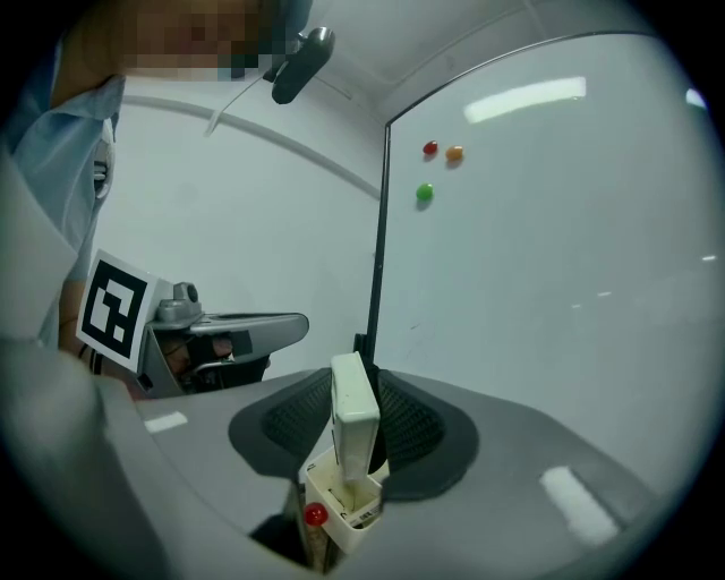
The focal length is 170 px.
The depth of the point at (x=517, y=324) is 0.126 m.
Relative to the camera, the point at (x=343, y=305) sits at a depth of 0.975 m.
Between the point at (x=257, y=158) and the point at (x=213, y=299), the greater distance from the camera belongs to the point at (x=257, y=158).
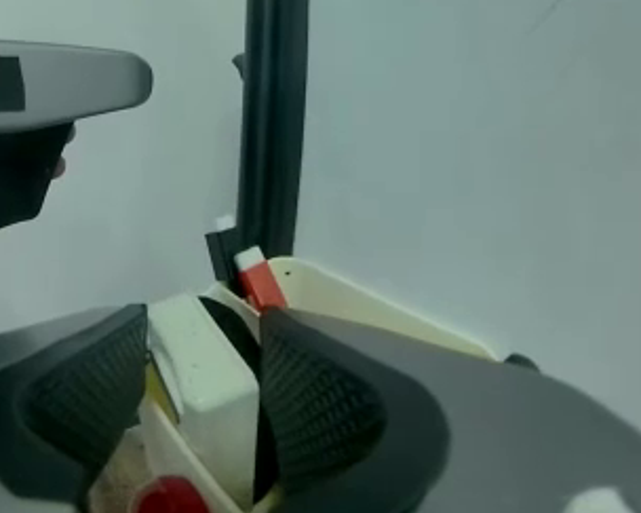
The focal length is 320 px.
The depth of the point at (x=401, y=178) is 0.142 m.
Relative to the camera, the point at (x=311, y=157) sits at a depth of 0.164 m.
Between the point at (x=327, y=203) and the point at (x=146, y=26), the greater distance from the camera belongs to the point at (x=146, y=26).
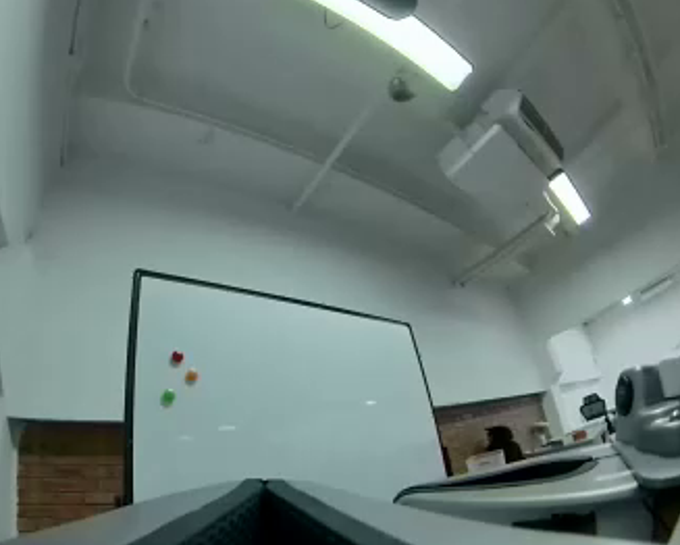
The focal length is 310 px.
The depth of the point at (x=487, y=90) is 2.260 m.
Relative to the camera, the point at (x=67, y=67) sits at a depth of 1.154 m.
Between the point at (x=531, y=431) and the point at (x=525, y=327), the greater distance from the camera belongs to the point at (x=525, y=327).
